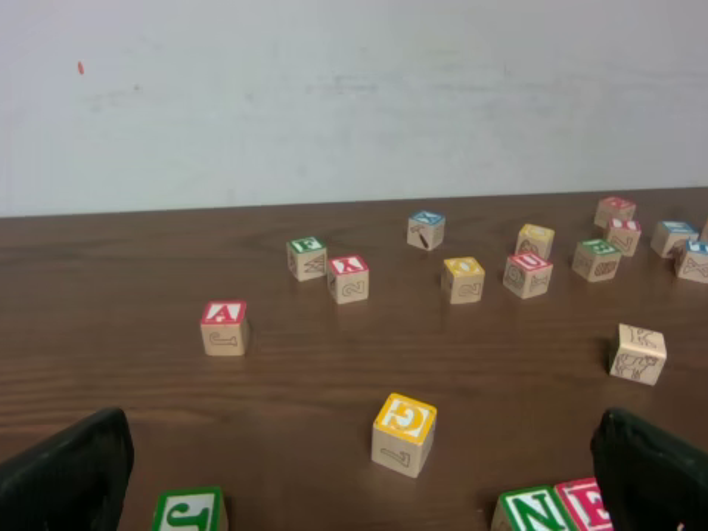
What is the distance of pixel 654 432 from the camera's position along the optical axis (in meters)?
0.08

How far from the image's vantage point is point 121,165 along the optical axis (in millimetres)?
571

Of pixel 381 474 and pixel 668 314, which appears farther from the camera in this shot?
pixel 668 314

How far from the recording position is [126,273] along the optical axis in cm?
47.2

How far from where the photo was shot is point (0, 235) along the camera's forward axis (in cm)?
54.4

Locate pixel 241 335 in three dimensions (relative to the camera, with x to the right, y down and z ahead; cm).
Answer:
(-8.4, 5.2, 35.8)

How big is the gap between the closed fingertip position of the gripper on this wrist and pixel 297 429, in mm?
228

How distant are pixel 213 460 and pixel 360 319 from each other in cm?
16.9

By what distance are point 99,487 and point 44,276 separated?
0.46m

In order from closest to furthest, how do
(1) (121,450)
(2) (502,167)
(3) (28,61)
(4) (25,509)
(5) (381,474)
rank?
(4) (25,509), (1) (121,450), (5) (381,474), (3) (28,61), (2) (502,167)

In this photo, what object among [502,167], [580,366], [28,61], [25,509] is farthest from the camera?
[502,167]

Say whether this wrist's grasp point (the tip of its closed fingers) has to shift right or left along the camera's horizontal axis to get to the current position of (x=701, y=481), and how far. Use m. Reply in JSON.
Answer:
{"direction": "right", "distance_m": 0.048}

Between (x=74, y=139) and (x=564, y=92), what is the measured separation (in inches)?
23.23

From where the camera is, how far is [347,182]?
61.6 cm

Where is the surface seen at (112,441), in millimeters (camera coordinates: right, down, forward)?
(-45, 33, 90)

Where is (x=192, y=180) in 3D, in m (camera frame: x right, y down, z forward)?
(-0.198, -0.104, 0.590)

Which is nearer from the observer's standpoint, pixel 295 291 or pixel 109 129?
pixel 295 291

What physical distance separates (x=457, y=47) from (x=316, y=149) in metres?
0.20

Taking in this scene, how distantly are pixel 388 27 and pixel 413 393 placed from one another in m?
0.41

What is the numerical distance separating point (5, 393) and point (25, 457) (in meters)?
0.33

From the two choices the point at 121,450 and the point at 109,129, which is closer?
the point at 121,450

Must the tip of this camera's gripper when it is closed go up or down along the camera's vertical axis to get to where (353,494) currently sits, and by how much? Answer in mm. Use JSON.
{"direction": "down", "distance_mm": 95}

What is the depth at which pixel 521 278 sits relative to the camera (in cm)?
43.1

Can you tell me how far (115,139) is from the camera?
0.56 metres

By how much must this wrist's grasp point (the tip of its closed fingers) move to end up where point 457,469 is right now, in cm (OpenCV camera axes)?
(6.2, 8.8, 18.8)

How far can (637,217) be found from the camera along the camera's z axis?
591 mm

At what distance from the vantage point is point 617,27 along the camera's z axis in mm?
563
